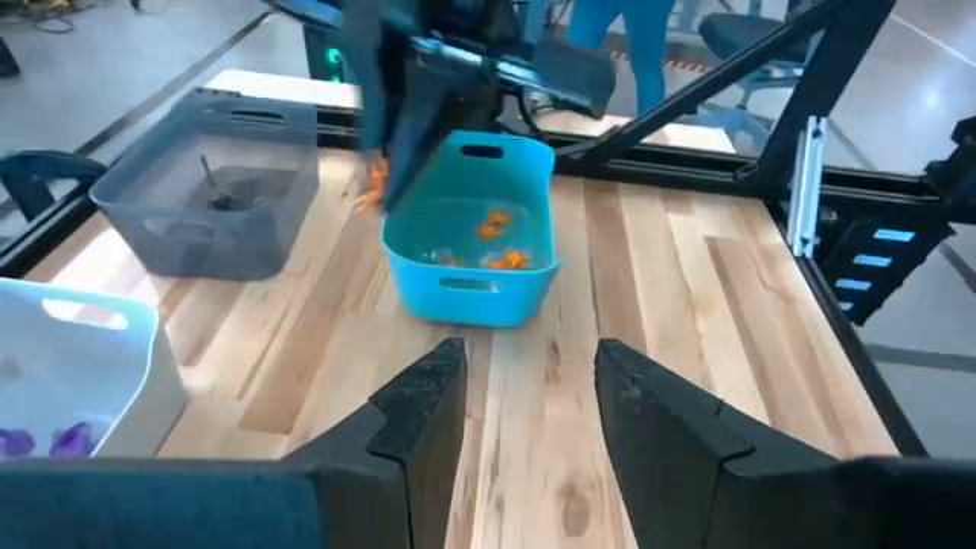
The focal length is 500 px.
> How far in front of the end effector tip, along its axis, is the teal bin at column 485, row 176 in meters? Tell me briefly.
Around 0.446 m to go.
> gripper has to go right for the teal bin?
No
